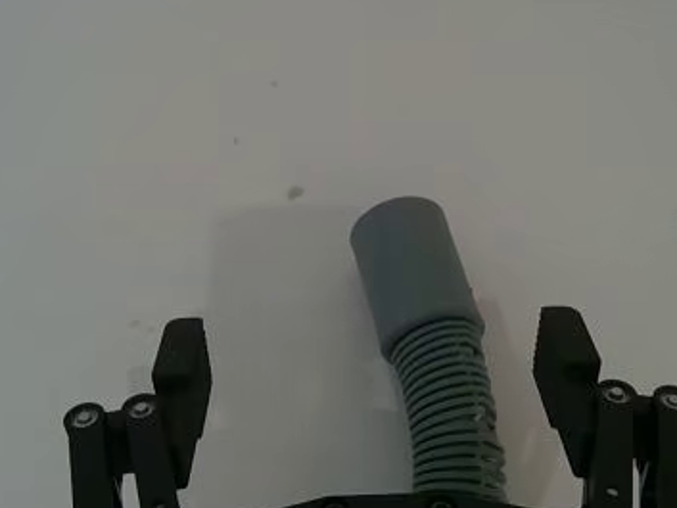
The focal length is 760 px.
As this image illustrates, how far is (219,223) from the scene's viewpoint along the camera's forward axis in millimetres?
240

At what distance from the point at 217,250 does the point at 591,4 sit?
181mm

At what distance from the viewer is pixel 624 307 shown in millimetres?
224

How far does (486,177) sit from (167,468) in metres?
0.15

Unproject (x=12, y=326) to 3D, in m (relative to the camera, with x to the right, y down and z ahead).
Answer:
(-0.095, 0.021, 0.220)

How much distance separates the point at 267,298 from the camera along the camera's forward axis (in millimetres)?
226

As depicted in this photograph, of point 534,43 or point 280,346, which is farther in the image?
point 534,43

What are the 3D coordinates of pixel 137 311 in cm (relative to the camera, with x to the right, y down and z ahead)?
(-5.9, 1.7, 22.3)

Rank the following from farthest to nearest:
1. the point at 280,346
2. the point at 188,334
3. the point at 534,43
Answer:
the point at 534,43
the point at 280,346
the point at 188,334

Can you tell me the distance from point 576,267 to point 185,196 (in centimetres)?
12.6

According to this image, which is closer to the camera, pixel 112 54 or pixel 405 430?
pixel 405 430

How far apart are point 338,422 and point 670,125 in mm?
159

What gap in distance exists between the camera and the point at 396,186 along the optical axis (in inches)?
9.77

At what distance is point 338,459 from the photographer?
200mm

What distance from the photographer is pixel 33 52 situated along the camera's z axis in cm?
28.0

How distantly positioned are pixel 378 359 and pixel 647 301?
8.4cm

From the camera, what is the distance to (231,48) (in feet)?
0.93

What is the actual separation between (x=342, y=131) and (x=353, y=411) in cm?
10.1

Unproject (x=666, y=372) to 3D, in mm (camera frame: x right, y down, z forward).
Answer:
(94, 34, 213)

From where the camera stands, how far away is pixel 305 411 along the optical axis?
20.7cm

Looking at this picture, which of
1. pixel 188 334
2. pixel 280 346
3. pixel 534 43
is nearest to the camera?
pixel 188 334

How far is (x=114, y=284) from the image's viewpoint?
22.8 centimetres

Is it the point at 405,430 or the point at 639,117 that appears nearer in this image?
the point at 405,430
